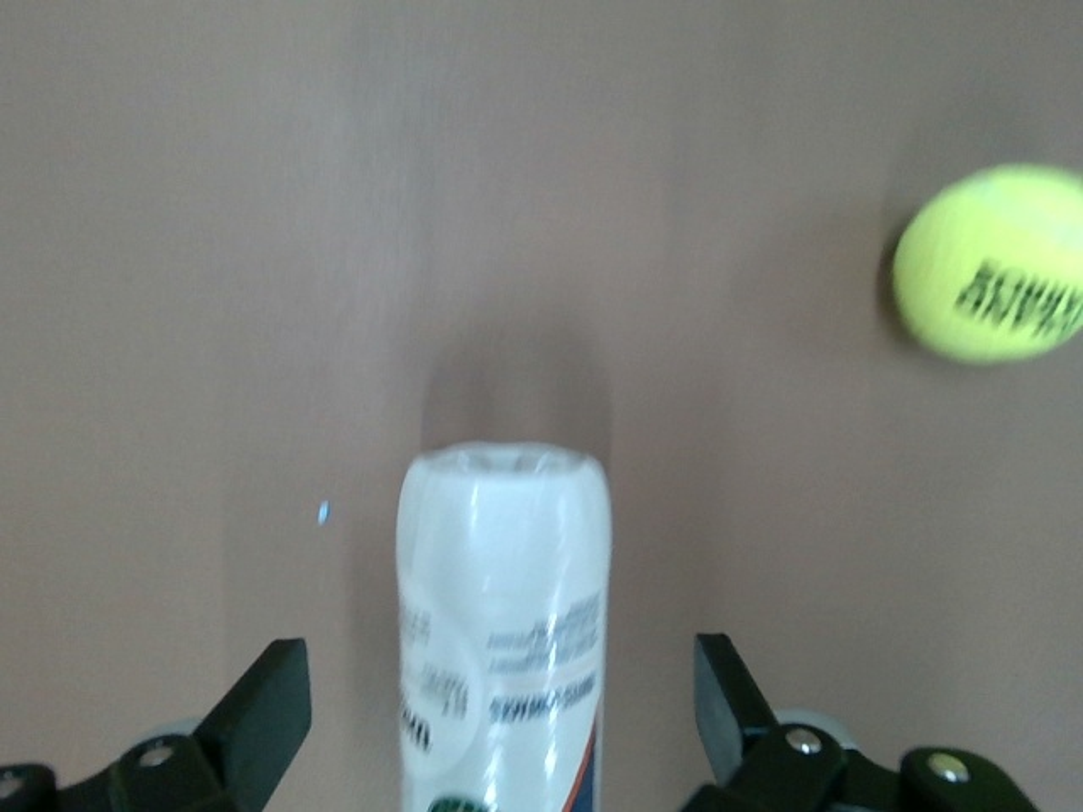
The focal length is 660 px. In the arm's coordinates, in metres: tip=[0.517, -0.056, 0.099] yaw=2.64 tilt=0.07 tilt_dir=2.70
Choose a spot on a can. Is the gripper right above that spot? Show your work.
Can: at (505, 525)
Spot straight below the gripper: (499, 586)
Offset right in the image ≈ 0.002 m
Offset up in the image ≈ 0.019 m
Image right, in the arm's axes = (cos(yaw), sin(yaw)) = (cos(2.64), sin(2.64)) = (-0.877, 0.481)
Image up, in the arm's axes = (-sin(yaw), cos(yaw)) = (-0.481, -0.877)
Move = offset right * image right + offset up * image up = 0.002 * (-0.877, 0.481) + 0.019 * (-0.481, -0.877) = (-0.011, -0.016) m
New position = tip + move = (0.517, -0.056) + (-0.011, -0.016) = (0.506, -0.072) m
Distance to move = sqrt((-0.011)^2 + (-0.016)^2) = 0.019 m
Lined up (within 0.02 m)? 0.019 < 0.02, so yes
